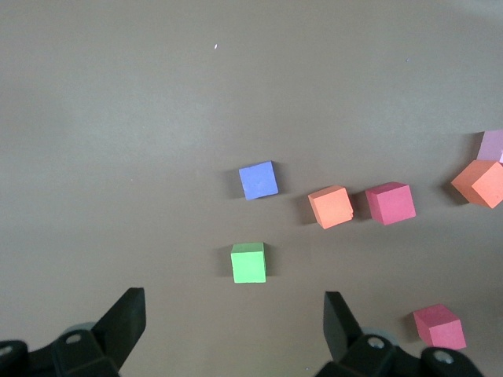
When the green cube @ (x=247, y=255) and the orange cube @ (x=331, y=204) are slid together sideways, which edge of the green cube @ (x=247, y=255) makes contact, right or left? right
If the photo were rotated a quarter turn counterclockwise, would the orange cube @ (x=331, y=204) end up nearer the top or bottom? top
